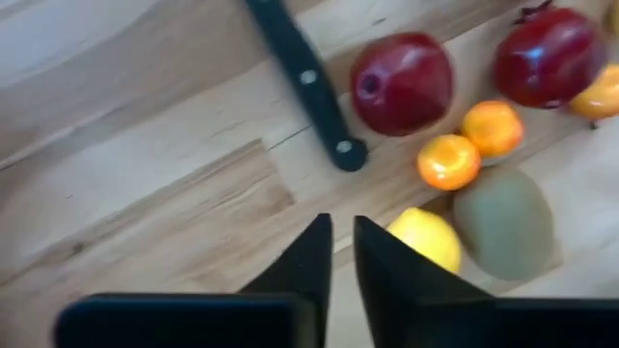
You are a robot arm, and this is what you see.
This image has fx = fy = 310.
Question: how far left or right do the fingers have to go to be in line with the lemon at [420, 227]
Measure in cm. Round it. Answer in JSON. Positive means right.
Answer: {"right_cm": 5}

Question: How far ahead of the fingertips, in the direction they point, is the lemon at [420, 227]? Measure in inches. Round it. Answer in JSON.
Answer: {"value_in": 2}

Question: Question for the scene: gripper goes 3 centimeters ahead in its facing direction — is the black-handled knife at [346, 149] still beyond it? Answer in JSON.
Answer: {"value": true}

